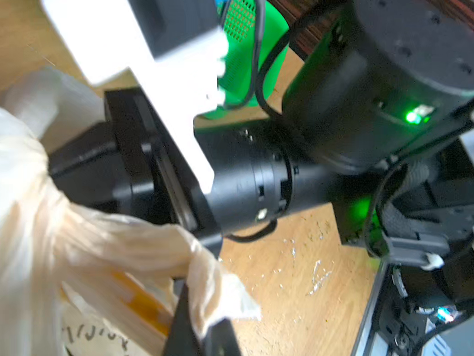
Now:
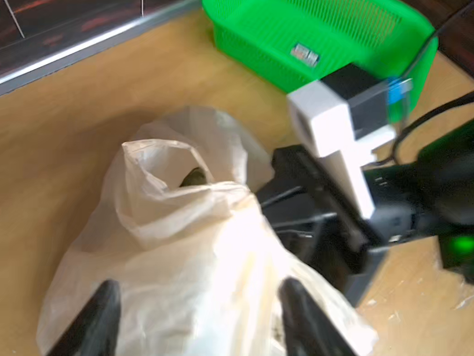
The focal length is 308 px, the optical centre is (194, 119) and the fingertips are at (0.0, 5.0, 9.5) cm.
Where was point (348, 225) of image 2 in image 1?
[179, 205]
